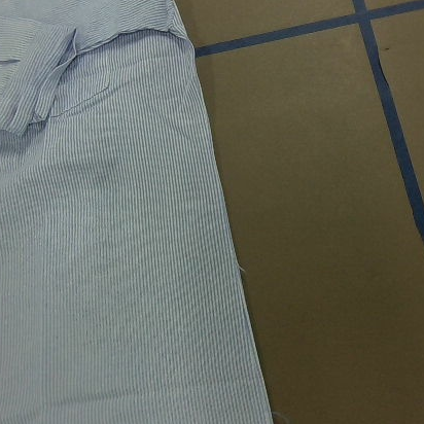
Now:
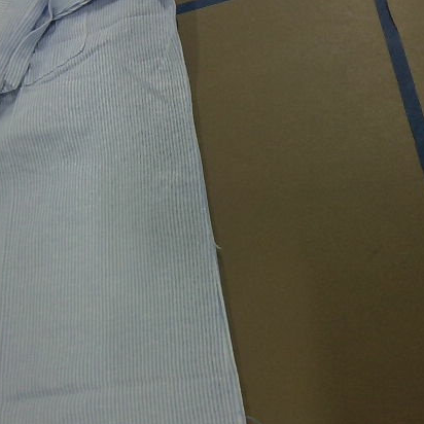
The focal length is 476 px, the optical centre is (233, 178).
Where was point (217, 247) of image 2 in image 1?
[241, 269]
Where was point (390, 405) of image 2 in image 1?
[388, 399]
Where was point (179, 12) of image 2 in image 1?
[197, 56]
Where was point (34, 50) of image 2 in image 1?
[59, 83]
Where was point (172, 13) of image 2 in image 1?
[191, 57]
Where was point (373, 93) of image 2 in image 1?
[369, 139]
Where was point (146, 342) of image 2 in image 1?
[181, 351]
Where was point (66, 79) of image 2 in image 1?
[93, 113]
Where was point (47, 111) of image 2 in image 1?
[77, 143]
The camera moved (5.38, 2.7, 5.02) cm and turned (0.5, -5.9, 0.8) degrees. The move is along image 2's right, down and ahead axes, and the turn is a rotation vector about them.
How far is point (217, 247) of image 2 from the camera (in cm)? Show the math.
In image 1: (241, 269)
Lens distortion: small
Without the rotation = (241, 269) rotated by (-0.5, 5.9, -0.8) degrees = (292, 274)
Shift in x = 292 - 217 = 75 px
Pixels from centre = 292 - 233 = 59 px
Depth = (focal length * move right - pixels from centre * move ahead) / shift = (476 * 5.38 - 59 * 5.02) / 75 = (2560.88 - 296.18) / 75 = 2264.7 / 75 = 30.2 cm
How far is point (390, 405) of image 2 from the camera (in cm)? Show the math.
In image 1: (388, 399)
Lens distortion: small
Without the rotation = (388, 399) rotated by (-0.5, 5.9, -0.8) degrees = (448, 411)
Shift in x = 448 - 390 = 58 px
Pixels from centre = 448 - 233 = 215 px
Depth = (focal length * move right - pixels from centre * move ahead) / shift = (476 * 5.38 - 215 * 5.02) / 58 = (2560.88 - 1079.3) / 58 = 1481.58 / 58 = 25.5 cm
